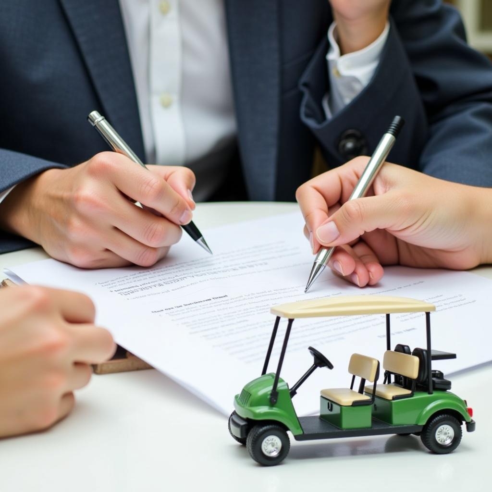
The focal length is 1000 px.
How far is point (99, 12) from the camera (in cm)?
104.0
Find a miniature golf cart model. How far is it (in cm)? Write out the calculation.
Location: (354, 403)
Endpoints: (234, 403), (447, 380)
Apparent span = √((447 − 234)² + (403 − 380)²) = 214 px
Real span ≈ 11.0 cm
Distance = focal length × real span / apparent span = 1000 × 11.0 / 214 = 51.4 cm
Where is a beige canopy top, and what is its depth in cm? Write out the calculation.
Location: (350, 307)
Endpoints: (270, 310), (432, 304)
Apparent span = √((432 − 270)² + (310 − 304)²) = 162 px
Real span ≈ 8.2 cm
Distance = focal length × real span / apparent span = 1000 × 8.2 / 162 = 50.6 cm
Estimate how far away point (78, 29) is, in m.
1.035
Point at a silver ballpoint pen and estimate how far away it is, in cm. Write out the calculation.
Location: (362, 188)
Endpoints: (305, 291), (400, 116)
Apparent span = √((400 − 305)² + (291 − 116)²) = 199 px
Real span ≈ 15.8 cm
Distance = focal length × real span / apparent span = 1000 × 15.8 / 199 = 79.4 cm
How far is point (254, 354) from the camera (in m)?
0.613
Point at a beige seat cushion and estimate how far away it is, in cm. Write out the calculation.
Location: (343, 396)
Endpoints: (321, 392), (370, 399)
Apparent span = √((370 − 321)² + (399 − 392)²) = 49 px
Real span ≈ 2.6 cm
Distance = focal length × real span / apparent span = 1000 × 2.6 / 49 = 53.1 cm
